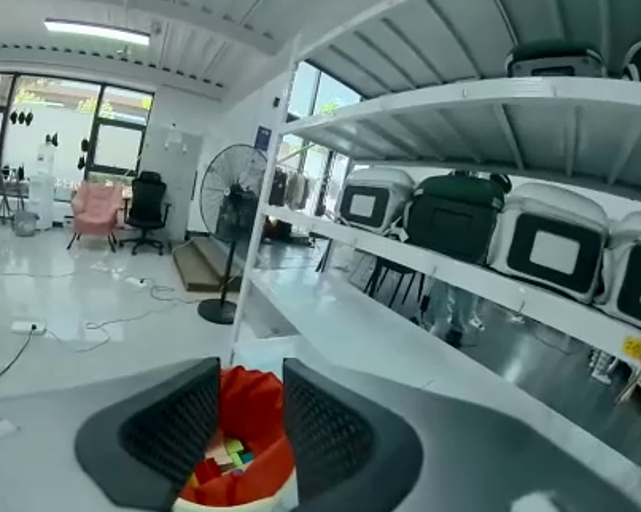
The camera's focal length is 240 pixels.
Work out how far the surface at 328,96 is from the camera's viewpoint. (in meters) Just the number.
4.94
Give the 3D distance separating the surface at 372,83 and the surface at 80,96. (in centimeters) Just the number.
434
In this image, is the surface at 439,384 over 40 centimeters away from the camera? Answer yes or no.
Yes.
